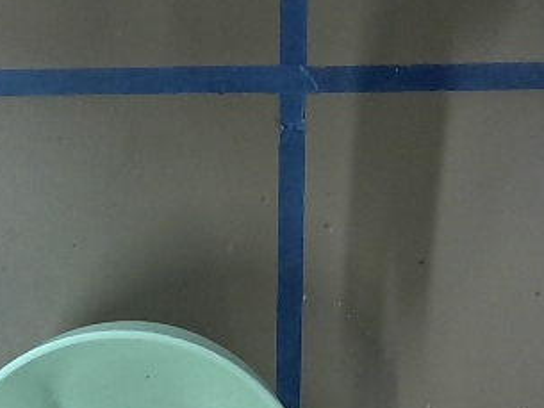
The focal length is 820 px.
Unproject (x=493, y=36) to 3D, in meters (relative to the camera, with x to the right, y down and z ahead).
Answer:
(0.079, -0.061, 0.308)

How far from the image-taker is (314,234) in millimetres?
322

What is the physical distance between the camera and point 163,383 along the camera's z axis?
328 mm

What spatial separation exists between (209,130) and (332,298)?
0.082 m

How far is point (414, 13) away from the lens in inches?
12.04

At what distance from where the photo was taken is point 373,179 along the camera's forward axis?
318 mm

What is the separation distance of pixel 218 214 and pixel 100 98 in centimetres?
6.3

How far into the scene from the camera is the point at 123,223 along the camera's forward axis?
31.9cm

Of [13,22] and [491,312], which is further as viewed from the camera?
[491,312]

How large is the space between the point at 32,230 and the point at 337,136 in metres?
0.124

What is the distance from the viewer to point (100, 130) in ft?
1.020

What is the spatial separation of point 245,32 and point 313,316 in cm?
11.3

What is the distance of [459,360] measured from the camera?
1.098 feet

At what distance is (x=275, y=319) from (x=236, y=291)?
0.77 inches

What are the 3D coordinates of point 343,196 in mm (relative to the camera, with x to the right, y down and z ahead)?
(27, -3, 319)

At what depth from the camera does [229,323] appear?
0.329 m

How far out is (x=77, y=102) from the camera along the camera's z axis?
30.8 cm

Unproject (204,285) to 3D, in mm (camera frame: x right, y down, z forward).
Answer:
(-27, 33, 326)

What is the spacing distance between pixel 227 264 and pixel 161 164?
0.155ft

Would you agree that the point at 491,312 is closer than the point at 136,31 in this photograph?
No
